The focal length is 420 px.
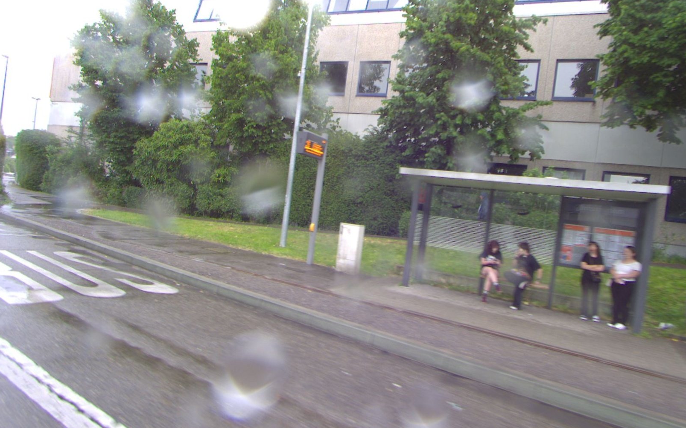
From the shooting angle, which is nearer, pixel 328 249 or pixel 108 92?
pixel 328 249

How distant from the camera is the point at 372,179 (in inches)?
668

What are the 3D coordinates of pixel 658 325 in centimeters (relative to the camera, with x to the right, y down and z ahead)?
(624, 213, 795)

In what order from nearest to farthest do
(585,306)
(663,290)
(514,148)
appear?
(585,306), (663,290), (514,148)

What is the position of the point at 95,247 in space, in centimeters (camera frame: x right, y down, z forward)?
(-549, 73, 972)

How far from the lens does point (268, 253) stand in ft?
39.7

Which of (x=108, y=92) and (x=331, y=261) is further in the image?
(x=108, y=92)

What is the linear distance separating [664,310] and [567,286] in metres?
1.92

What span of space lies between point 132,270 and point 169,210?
45.8 feet

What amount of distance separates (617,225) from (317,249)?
7.83 metres

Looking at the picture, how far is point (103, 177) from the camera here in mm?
25299

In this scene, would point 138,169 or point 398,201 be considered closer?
point 398,201

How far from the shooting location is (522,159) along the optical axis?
1876 centimetres

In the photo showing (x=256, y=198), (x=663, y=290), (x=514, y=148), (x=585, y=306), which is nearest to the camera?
(x=585, y=306)

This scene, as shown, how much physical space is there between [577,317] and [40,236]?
12.8 m

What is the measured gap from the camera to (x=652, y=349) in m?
6.35

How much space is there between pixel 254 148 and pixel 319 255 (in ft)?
31.1

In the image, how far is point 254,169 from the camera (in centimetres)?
2282

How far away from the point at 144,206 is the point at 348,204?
38.4 ft

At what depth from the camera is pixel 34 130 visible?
99.1 feet

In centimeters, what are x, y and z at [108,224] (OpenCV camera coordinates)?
(-781, 36, 1459)

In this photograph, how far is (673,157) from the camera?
1639cm

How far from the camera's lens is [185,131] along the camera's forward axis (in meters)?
19.6
